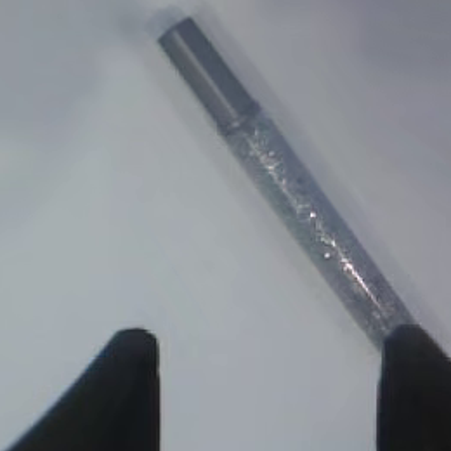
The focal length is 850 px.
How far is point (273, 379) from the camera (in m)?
0.259
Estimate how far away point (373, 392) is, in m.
0.266
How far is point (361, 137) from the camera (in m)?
0.252
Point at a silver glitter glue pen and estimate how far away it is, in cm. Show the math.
Position in the image: (248, 130)
Endpoints: (263, 195), (304, 166)
Span in pixels = √((304 - 263)² + (195 - 166)²) = 50 px
Real span ≈ 1.4 cm
Depth = focal length × real span / span in pixels = 850 × 1.4 / 50 = 23.8 cm
